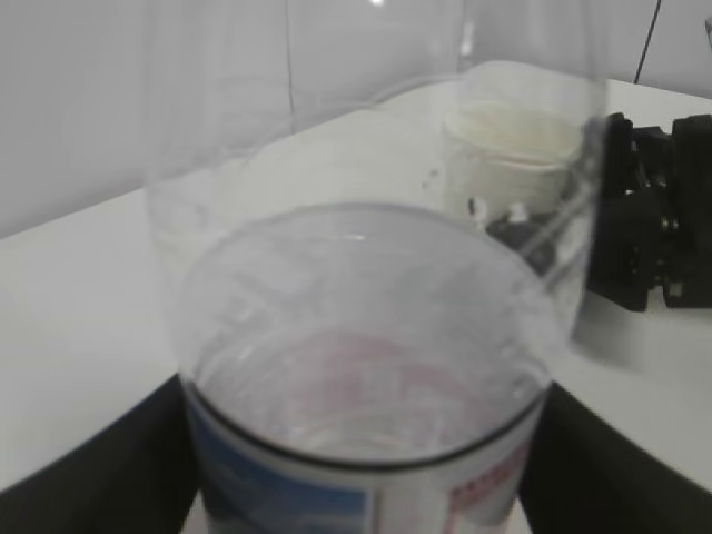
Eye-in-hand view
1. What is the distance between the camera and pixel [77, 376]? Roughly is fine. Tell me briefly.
Its depth is about 239 millimeters.
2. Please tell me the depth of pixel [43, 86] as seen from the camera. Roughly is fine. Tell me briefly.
Close to 346 millimeters.
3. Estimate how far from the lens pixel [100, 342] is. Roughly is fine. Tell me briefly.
That's 259 millimeters.
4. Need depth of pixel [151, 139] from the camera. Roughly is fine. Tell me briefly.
424 millimeters or so.
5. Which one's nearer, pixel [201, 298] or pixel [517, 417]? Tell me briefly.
The closer one is pixel [517, 417].
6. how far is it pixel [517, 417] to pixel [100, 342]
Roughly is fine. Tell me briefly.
212 millimeters
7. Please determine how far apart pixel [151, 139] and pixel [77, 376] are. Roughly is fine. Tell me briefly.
About 234 millimeters, straight-line.
